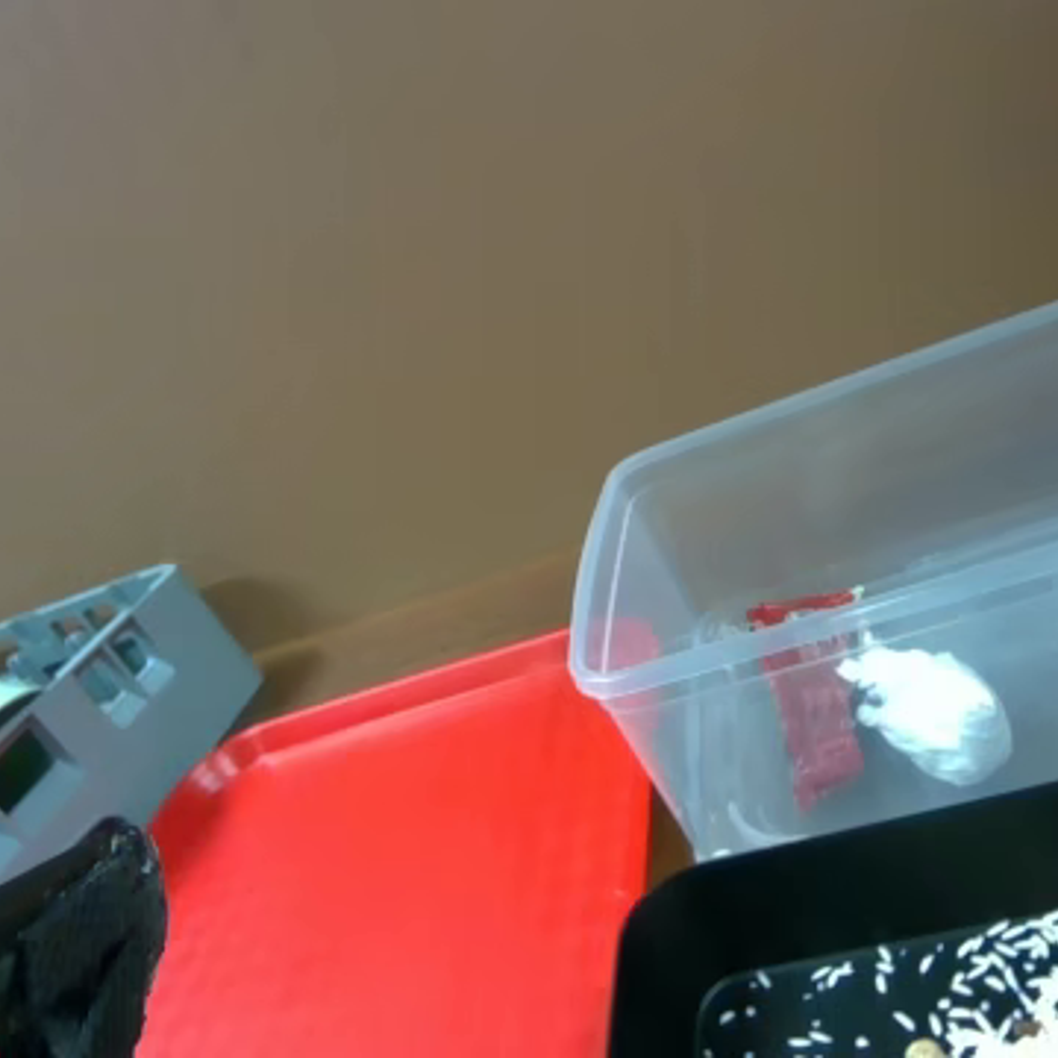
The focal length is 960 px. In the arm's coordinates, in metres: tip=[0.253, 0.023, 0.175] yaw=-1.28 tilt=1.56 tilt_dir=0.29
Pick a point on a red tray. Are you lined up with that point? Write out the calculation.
Red tray: at (404, 836)
Going straight down, the gripper lands: below the image
Error right in the image ~ -0.185 m
Error up in the image ~ 0.262 m
Image right, in the arm's axes = (cos(yaw), sin(yaw)) = (cos(-1.28), sin(-1.28)) = (0.287, -0.958)
Image up, in the arm's axes = (-sin(yaw), cos(yaw)) = (0.958, 0.287)
Move = error right * image right + error up * image up = -0.185 * (0.287, -0.958) + 0.262 * (0.958, 0.287) = (0.198, 0.252) m
Goal = tip + move = (0.253, 0.023) + (0.198, 0.252) = (0.451, 0.275) m
Distance to move = sqrt(0.198**2 + 0.252**2) = 0.320 m
Lined up (within 0.02 m)? 0.320 >= 0.02, so no
